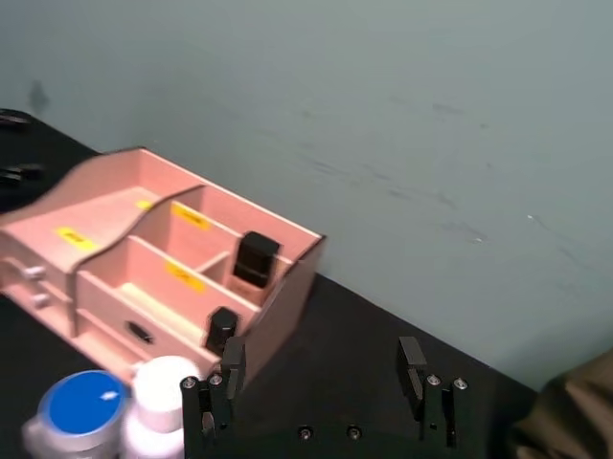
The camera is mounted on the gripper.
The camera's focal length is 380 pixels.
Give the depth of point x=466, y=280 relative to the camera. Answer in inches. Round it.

Close to 20 in.

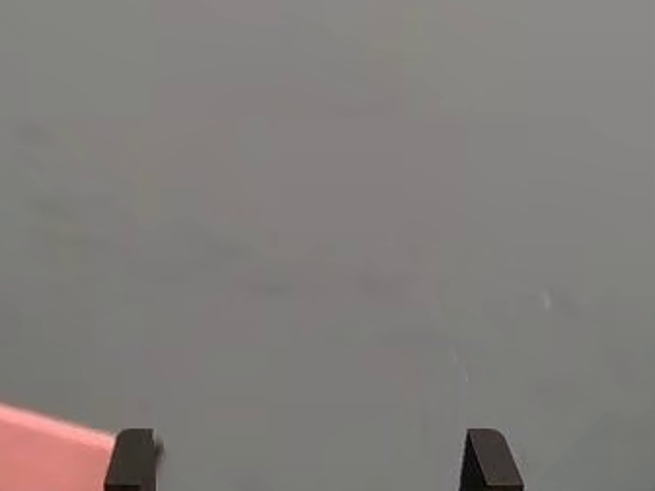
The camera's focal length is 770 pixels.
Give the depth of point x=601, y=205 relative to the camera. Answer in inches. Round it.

Close to 17 in.

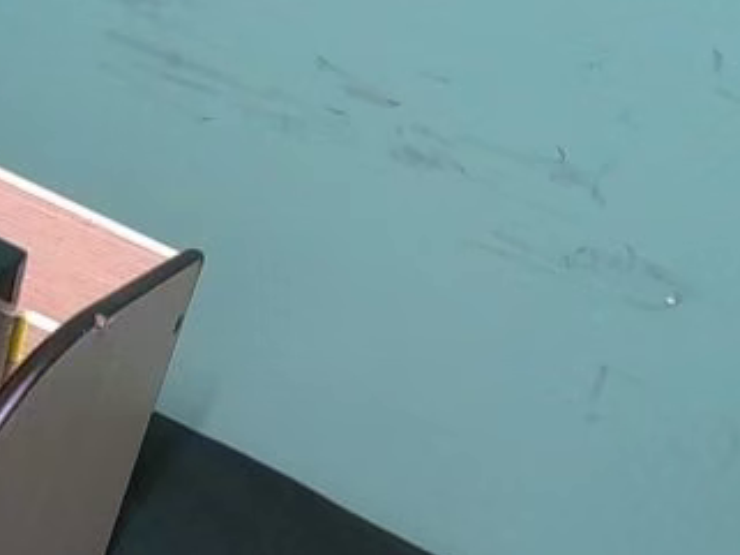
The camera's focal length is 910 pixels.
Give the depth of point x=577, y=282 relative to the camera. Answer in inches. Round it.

Close to 16 in.

